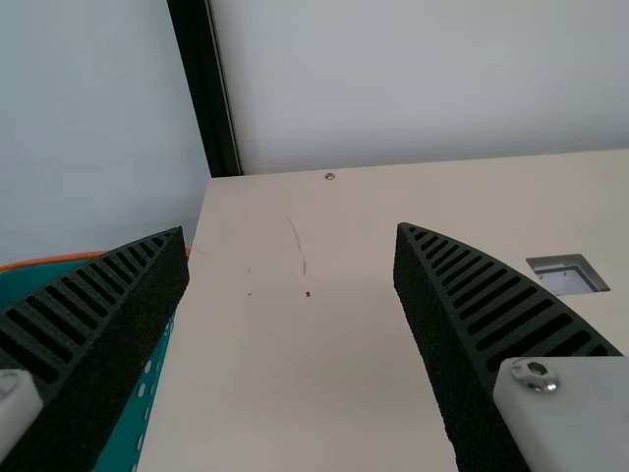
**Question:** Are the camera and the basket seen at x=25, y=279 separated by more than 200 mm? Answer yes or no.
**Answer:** yes

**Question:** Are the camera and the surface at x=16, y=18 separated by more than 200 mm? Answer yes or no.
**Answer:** yes

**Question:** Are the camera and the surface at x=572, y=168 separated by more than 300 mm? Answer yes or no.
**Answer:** yes

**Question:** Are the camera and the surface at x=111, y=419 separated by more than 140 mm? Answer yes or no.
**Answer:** no

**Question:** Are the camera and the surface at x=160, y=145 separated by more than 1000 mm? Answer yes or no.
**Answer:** no

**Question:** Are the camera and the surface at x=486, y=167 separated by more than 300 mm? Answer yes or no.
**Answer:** yes

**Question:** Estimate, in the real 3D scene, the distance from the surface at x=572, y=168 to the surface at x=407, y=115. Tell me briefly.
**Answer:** Estimated: 237 mm.

